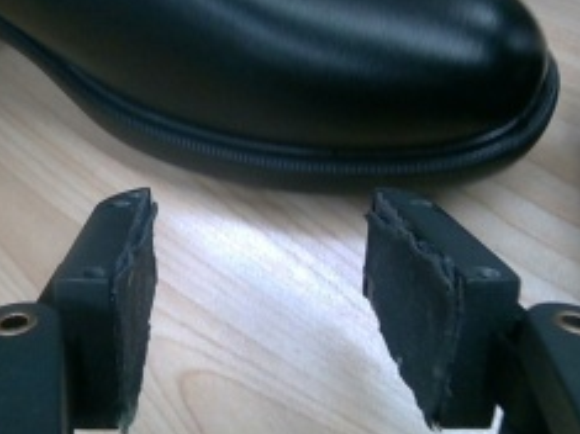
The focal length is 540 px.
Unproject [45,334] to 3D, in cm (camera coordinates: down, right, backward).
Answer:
(1.4, -2.9, -6.2)

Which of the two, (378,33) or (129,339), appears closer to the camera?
(129,339)

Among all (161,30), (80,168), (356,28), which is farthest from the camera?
(80,168)

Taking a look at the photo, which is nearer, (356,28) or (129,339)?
(129,339)

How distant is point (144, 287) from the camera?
0.276ft

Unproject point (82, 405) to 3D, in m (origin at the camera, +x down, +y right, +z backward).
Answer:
(0.026, -0.028, -0.070)

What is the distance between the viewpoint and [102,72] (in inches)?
5.62

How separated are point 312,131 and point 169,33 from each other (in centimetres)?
4.4

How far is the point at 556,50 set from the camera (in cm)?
18.7

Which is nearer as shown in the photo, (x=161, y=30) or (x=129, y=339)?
(x=129, y=339)

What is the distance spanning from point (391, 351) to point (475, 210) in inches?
3.14

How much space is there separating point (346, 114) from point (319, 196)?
5.5cm

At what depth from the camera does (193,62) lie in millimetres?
132

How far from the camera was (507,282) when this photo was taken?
0.245 feet

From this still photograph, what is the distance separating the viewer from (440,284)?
0.258 ft

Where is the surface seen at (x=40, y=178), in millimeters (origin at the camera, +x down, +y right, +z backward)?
(-13, -87, -177)

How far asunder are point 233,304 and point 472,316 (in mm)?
90

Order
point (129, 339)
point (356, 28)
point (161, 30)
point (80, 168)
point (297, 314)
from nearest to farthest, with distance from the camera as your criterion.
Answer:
point (129, 339), point (356, 28), point (161, 30), point (297, 314), point (80, 168)

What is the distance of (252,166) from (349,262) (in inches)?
1.64

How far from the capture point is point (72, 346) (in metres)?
0.067

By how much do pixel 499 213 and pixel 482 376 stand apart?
0.092 meters

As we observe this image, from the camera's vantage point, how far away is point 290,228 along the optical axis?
0.538 feet

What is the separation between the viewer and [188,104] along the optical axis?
0.134 meters
